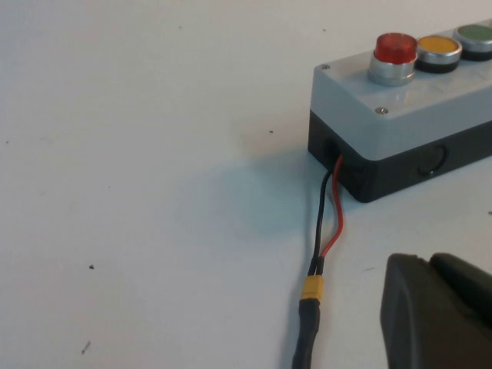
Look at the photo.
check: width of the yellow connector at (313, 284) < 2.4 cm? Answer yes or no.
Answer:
yes
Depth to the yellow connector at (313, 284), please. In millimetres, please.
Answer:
approx. 251 mm
